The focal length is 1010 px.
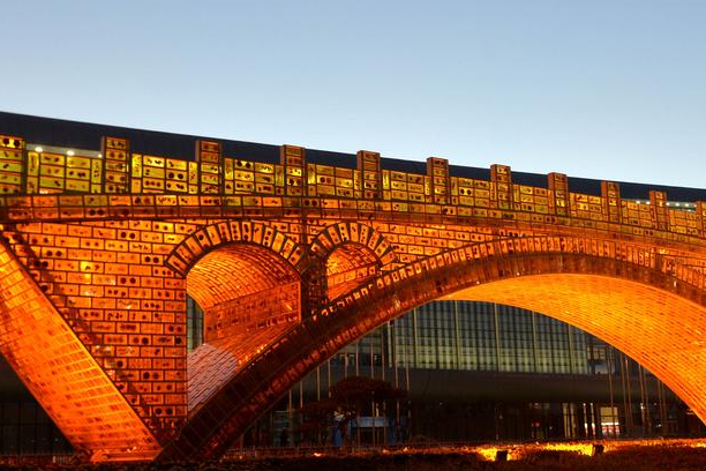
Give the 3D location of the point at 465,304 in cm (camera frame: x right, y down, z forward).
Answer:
(657, 401, 5891)

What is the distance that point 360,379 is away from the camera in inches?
1250

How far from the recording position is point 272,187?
2386 centimetres

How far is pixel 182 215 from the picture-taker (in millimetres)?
22278

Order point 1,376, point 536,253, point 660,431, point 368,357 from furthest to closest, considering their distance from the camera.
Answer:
point 660,431 > point 368,357 > point 1,376 > point 536,253

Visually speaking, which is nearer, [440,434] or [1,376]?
[1,376]

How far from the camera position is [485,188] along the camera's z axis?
28.0 m

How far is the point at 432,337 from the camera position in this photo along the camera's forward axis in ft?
185

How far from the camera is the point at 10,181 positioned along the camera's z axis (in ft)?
67.9

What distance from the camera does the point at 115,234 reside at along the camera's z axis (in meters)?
21.5

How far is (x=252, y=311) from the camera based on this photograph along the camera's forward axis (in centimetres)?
2523

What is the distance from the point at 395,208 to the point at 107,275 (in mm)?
7686

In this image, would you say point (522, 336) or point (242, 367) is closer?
point (242, 367)

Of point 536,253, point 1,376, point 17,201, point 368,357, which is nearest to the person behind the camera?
point 17,201

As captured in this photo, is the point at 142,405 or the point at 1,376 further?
the point at 1,376

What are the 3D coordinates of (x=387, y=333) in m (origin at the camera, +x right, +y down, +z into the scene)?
(1.84, 5.25, 54.60)

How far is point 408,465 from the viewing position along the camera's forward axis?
22.3 metres

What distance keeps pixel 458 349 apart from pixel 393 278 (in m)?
33.6

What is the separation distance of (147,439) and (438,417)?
38.6 m

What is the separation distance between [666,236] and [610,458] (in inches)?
351

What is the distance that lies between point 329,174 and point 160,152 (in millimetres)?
24100

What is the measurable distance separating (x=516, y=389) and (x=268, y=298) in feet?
116

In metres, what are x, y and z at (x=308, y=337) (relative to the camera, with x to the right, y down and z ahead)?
(-1.00, 2.32, 23.09)
